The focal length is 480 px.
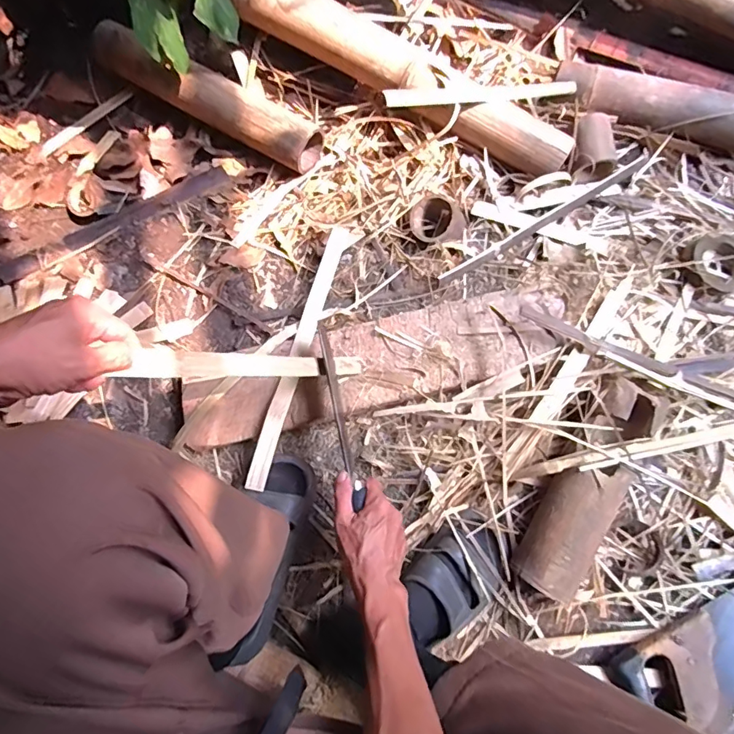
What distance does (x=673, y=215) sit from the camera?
75.1 cm

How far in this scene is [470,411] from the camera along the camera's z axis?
2.137 ft

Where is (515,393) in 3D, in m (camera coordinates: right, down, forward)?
(0.204, 0.036, 0.663)

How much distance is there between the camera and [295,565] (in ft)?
2.163

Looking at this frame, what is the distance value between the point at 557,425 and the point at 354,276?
364mm

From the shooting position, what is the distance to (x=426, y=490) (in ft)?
2.222

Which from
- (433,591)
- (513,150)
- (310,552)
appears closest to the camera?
(433,591)

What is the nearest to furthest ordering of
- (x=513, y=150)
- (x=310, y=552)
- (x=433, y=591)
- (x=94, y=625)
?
(x=94, y=625) → (x=433, y=591) → (x=310, y=552) → (x=513, y=150)

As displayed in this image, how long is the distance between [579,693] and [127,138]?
39.66 inches

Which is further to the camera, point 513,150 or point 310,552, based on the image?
point 513,150

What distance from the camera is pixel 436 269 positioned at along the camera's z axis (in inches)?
28.70

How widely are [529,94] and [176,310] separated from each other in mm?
654

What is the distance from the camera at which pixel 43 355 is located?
332 mm

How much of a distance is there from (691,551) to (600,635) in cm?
16.4

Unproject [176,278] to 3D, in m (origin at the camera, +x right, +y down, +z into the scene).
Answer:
(-0.299, -0.139, 0.758)

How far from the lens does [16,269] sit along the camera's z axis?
75.8cm

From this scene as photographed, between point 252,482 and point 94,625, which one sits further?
point 252,482

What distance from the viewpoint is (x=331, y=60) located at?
0.756 metres

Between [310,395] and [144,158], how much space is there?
1.700 feet

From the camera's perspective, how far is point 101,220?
78.7 centimetres

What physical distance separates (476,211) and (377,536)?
52.0cm

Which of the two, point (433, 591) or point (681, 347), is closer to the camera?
point (433, 591)

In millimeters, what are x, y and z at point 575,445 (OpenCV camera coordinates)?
(275, 104, 637)
